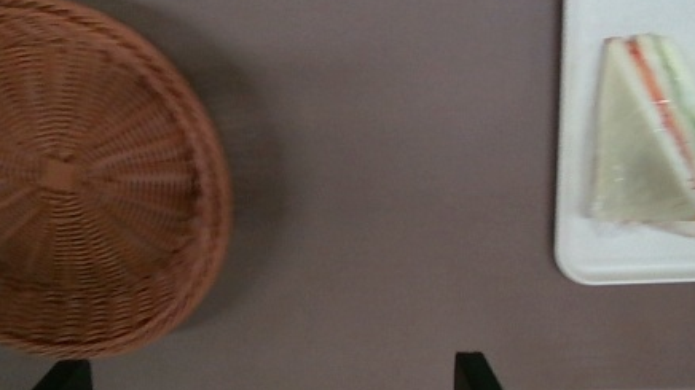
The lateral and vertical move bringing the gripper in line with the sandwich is 25 centimeters to the right and 1 centimeter up.
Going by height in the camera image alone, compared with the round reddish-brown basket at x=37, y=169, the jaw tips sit lower.
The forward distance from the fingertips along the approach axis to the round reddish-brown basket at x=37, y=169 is 34 centimeters.
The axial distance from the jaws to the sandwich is 32 centimeters.
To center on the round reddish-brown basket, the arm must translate left.
